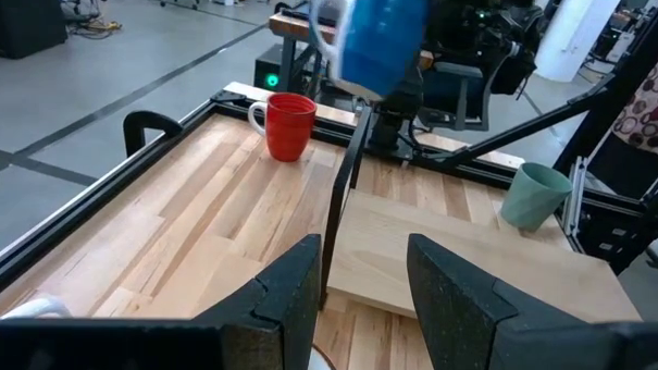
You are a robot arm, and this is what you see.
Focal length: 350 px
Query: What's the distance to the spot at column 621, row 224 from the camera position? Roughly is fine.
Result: 0.7 m, roughly.
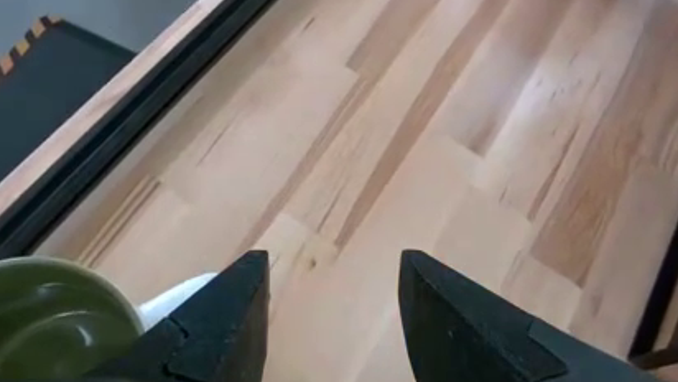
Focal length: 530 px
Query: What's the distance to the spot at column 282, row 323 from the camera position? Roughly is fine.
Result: 0.3 m, roughly.
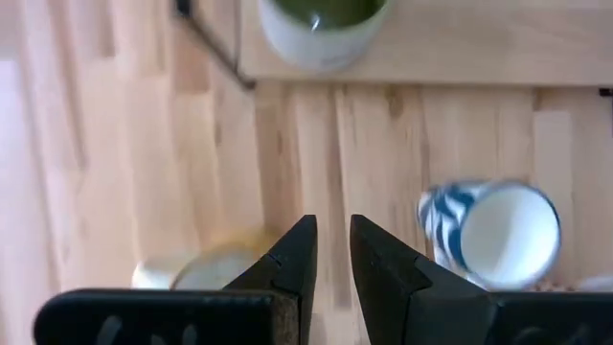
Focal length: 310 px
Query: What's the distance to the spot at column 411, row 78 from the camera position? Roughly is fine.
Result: 0.3 m, roughly.
